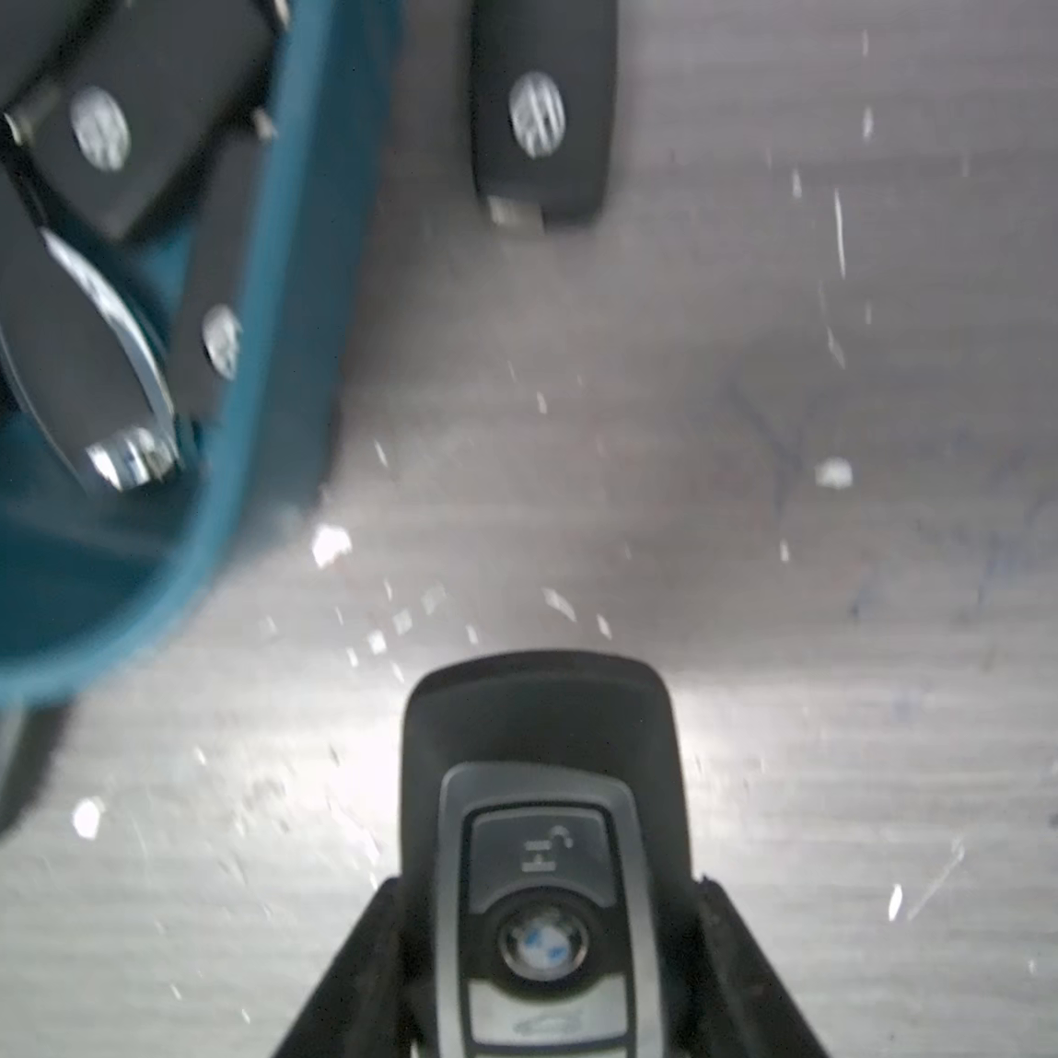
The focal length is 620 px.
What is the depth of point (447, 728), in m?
0.08
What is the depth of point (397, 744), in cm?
17.5
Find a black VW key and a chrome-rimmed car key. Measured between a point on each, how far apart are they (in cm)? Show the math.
Black VW key: pixel (175, 63), depth ≈ 13.6 cm
Chrome-rimmed car key: pixel (71, 339), depth ≈ 14.5 cm
Offset in the image plane ≈ 6.2 cm
Depth offset = 14.5 - 13.6 = 0.9 cm
Total distance = √(offset in the image plane² + depth offset²) = √(6.2² + 0.9²) = 6.3 cm
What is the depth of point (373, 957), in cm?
7.5
